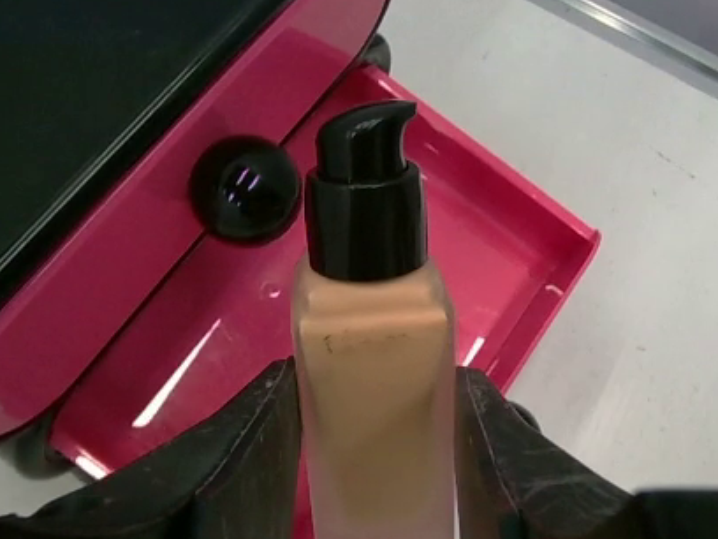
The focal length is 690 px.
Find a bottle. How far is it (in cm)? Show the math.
Pixel: (375, 324)
Edge pixels: (295, 342), (455, 328)
Size in pixels = sqrt((455 - 295)^2 + (342 - 328)^2) = 161 px
Real size ≈ 3.0 cm
Depth = focal length * real size / size in pixels = 690 * 3.0 / 161 = 12.9 cm
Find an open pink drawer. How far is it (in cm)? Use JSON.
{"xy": [532, 254], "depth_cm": 29.1}
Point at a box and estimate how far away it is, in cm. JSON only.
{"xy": [65, 51], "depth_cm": 15.7}
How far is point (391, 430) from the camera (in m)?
0.139
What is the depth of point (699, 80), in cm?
40.5
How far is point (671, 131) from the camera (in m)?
0.385
